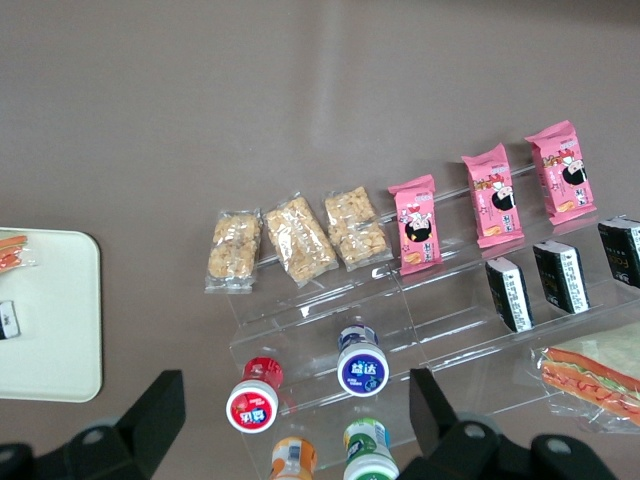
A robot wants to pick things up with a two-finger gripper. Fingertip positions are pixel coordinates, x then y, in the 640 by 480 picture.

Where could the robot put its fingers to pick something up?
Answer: [[226, 385], [288, 407]]

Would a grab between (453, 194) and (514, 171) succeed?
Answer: Yes

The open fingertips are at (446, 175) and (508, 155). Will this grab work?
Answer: No

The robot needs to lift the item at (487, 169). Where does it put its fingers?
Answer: [[455, 209], [517, 190]]

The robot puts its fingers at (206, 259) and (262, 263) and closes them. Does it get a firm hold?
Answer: Yes

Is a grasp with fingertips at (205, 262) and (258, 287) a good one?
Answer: Yes

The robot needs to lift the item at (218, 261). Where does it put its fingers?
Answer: [[205, 248], [264, 256]]

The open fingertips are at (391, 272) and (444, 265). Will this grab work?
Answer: No

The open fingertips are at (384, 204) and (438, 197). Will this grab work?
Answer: Yes

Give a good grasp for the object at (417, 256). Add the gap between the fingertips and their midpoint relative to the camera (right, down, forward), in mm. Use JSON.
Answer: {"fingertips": [[387, 228], [437, 221]], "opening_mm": 68, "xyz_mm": [120, -21, 522]}

